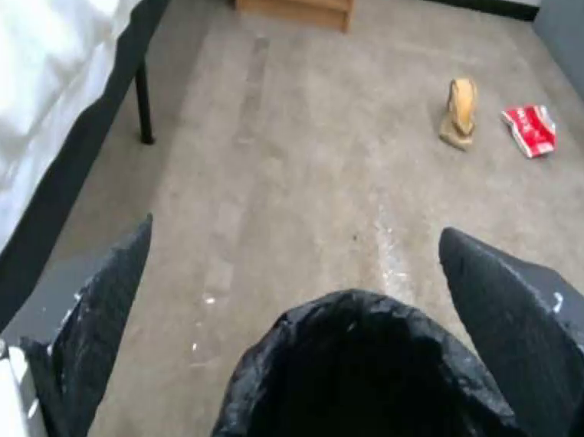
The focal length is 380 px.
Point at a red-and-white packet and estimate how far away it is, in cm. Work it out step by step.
Pixel: (529, 130)
Opposite edges: (521, 106), (546, 154)
Size in the image = √((546 − 521)² + (154 − 106)²) = 54 px
True size ≈ 14.7 cm
Distance = focal length × true size ÷ size in the image = 380 × 14.7 ÷ 54 = 103.4 cm
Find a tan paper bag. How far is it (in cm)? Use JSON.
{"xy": [459, 112], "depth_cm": 99.7}
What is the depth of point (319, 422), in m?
0.41
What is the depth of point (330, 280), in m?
0.72
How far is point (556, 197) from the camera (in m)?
0.96
